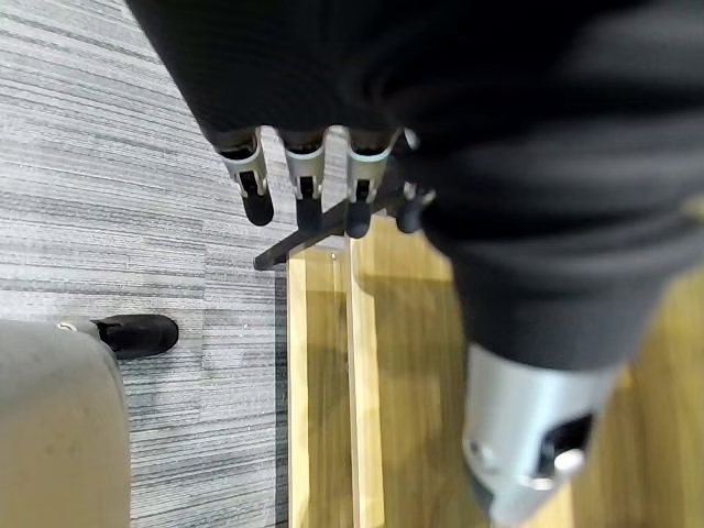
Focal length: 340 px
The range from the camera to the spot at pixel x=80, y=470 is 10.8cm.
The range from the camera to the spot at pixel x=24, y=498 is 8.2cm.
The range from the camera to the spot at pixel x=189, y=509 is 54.0cm.
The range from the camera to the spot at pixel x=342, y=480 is 55.8cm.
